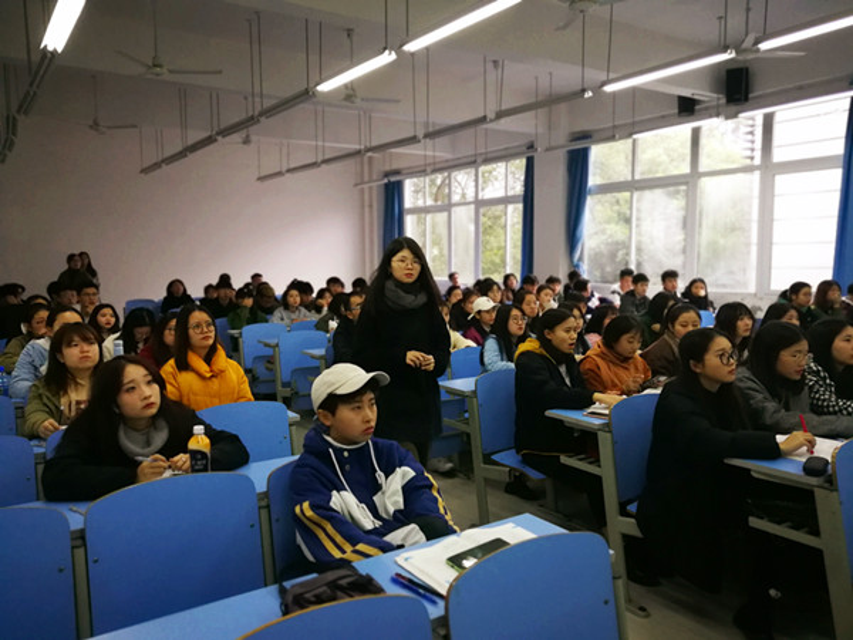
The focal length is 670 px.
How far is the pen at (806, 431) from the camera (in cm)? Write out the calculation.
Opposite edges: (801, 414), (813, 454)
Physical span parallel to the image plane ≈ 15.9 cm
Apparent span = sqrt((813 - 801)^2 + (454 - 414)^2) = 42 px
Depth = focal length * physical span / apparent span = 670 * 15.9 / 42 = 253.6 cm
